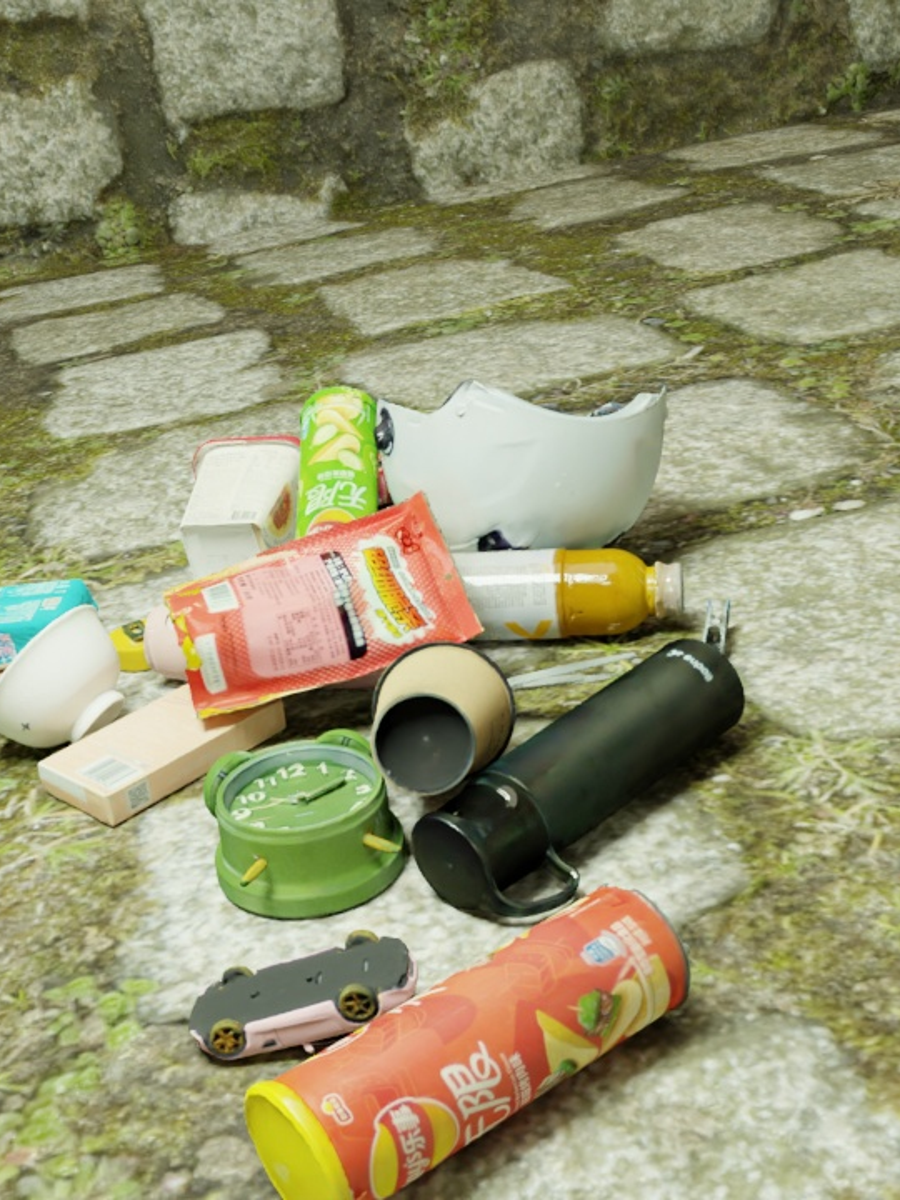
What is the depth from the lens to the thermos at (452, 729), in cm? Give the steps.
Opposite edges: (438, 643), (438, 795)
Real size across the line of sight ≈ 9.3 cm
Size in the image = 795 - 643 = 152 px
Focal length ≈ 1530 px
Distance from the camera = focal length * real size / size in the image = 1530 * 9.3 / 152 = 93.6 cm
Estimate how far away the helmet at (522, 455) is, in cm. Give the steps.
Opposite edges: (380, 466), (658, 466)
Real size across the line of sight ≈ 22.8 cm
Size in the image = 658 - 380 = 278 px
Distance from the camera = focal length * real size / size in the image = 1530 * 22.8 / 278 = 125.5 cm
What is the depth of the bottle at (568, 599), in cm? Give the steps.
Opposite edges: (467, 595), (682, 589)
Real size across the line of sight ≈ 16.2 cm
Size in the image = sqrt((682 - 467)^2 + (595 - 589)^2) = 215 px
Distance from the camera = focal length * real size / size in the image = 1530 * 16.2 / 215 = 115.3 cm
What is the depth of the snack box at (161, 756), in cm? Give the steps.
Opposite edges: (78, 808), (281, 702)
Real size across the line of sight ≈ 16.0 cm
Size in the image = sqrt((281 - 78)^2 + (808 - 702)^2) = 229 px
Distance from the camera = focal length * real size / size in the image = 1530 * 16.0 / 229 = 106.9 cm
